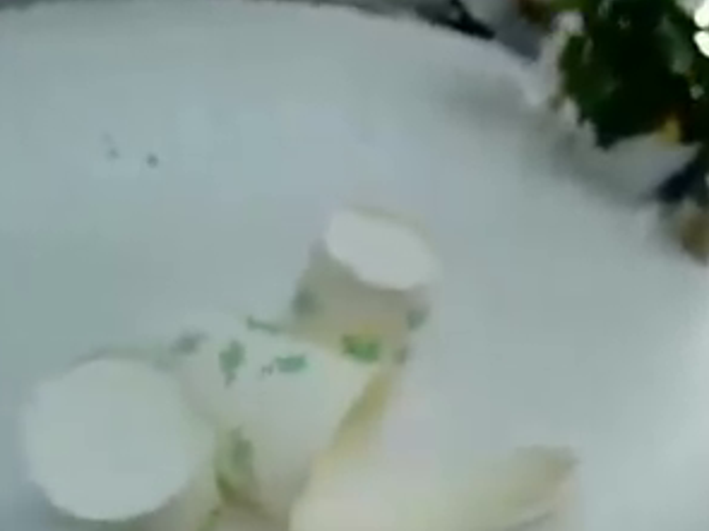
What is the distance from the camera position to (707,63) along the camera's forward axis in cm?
45.0

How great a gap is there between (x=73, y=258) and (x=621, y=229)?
52.5 cm

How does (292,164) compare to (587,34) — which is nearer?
(292,164)

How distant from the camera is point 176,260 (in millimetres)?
288

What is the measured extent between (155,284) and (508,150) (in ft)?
1.461

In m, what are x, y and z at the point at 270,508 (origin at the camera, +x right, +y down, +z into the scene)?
(-0.029, 0.075, 0.149)

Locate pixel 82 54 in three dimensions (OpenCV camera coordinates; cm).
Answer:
(-32.3, -26.4, 50.7)

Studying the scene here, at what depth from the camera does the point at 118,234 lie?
0.293 metres

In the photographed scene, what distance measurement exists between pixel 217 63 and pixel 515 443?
50.7 cm

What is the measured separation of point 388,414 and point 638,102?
49.6 centimetres

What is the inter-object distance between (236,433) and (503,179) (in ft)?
1.389

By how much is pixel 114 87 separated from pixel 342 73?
28.0 centimetres

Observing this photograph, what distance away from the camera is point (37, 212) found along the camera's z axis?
0.291 metres

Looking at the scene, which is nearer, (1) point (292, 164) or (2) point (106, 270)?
(2) point (106, 270)

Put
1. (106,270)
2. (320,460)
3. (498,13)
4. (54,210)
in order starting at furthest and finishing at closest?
1. (498,13)
2. (54,210)
3. (106,270)
4. (320,460)

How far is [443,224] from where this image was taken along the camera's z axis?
0.398 metres

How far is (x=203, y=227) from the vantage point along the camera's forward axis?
0.317 metres

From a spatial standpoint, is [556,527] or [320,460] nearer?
[556,527]

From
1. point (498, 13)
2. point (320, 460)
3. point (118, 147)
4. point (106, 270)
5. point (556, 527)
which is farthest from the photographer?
point (498, 13)

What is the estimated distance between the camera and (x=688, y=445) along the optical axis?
287 mm

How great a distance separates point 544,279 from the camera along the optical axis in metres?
0.382

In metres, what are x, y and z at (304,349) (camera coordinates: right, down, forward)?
(-0.018, 0.029, 0.180)

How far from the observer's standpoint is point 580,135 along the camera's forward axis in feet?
2.108
